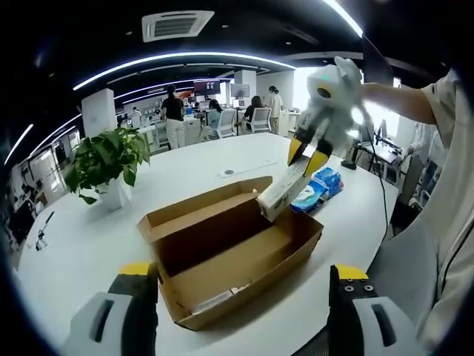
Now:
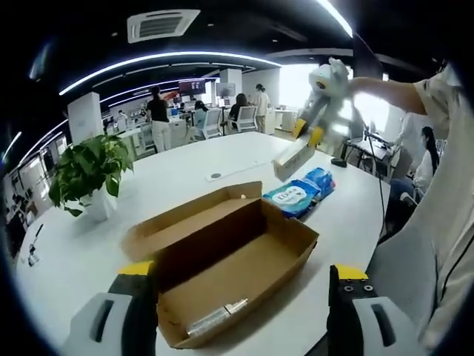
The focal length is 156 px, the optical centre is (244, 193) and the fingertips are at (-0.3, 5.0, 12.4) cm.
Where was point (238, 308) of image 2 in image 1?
[243, 290]
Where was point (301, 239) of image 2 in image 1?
[306, 230]
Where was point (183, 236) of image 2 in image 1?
[195, 222]
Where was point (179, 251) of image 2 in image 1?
[190, 236]
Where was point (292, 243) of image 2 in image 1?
[298, 234]
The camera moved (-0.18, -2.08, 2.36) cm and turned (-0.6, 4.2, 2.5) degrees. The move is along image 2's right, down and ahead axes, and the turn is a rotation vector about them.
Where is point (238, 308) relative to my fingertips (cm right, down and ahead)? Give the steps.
Same point in image 1: (243, 290)
Lens distortion: too large to triangulate
Depth ≈ 20.1 cm
Right of the camera ≈ -1.0 cm
Down from the camera ≈ 18.2 cm
Offset = (right, down, depth) − fingertips = (-1.0, 18.2, 20.1) − (-0.3, 5.0, 12.4) = (-0.7, 13.2, 7.7) cm
Is that point where the fingertips would close? no
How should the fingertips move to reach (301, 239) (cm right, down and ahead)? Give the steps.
Same point in image 1: (306, 230)
Lens distortion: too large to triangulate
Depth ≈ 28.6 cm
Right of the camera ≈ 11.2 cm
Down from the camera ≈ 9.1 cm
Offset = (right, down, depth) − fingertips = (11.2, 9.1, 28.6) − (-0.3, 5.0, 12.4) = (11.5, 4.1, 16.2) cm
Is that point where the fingertips would close? no
